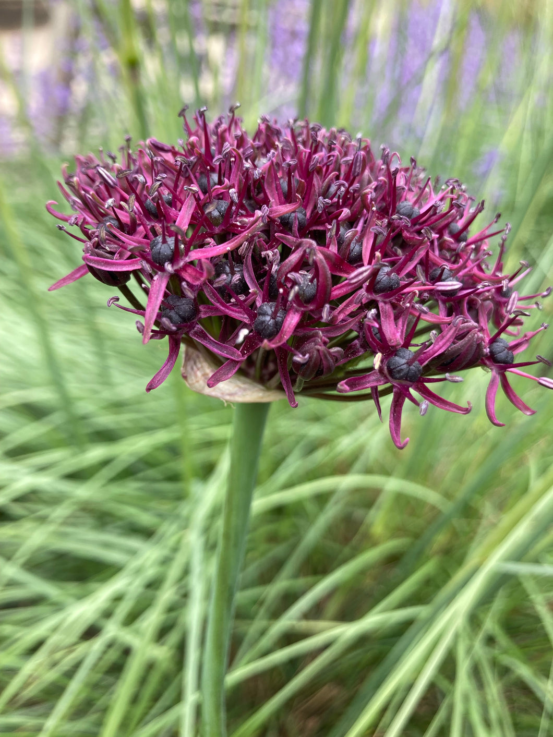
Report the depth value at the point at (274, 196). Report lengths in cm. 9.6 cm.
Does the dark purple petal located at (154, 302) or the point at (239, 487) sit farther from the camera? The point at (239, 487).
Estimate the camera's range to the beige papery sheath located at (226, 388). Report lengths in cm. 10.0 cm.
